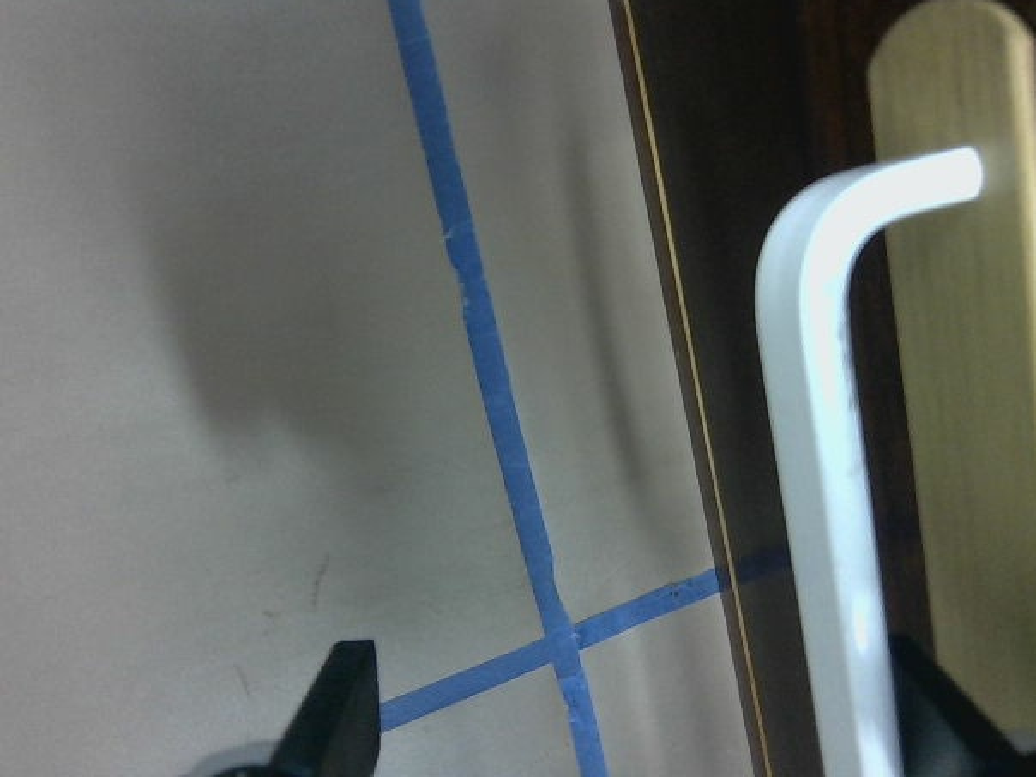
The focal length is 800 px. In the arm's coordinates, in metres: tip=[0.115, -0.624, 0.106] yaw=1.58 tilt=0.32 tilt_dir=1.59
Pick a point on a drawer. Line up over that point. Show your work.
Drawer: pixel (738, 127)
Spot straight below the gripper: (487, 506)
Gap right in the image ≈ 0.056 m
Gap up in the image ≈ 0.114 m
Image right, in the arm's axes = (cos(yaw), sin(yaw)) = (cos(1.58), sin(1.58)) = (-0.009, 1.000)
Image up, in the arm's axes = (-sin(yaw), cos(yaw)) = (-1.000, -0.009)
Move = gap right × image right + gap up × image up = 0.056 × (-0.009, 1.000) + 0.114 × (-1.000, -0.009) = (-0.115, 0.055) m
Goal = tip + move = (0.115, -0.624) + (-0.115, 0.055) = (0.000, -0.569) m
Distance to move = √((-0.115)² + 0.055²) = 0.127 m
Lined up already (within 0.02 m)? 0.127 ≥ 0.02, so no
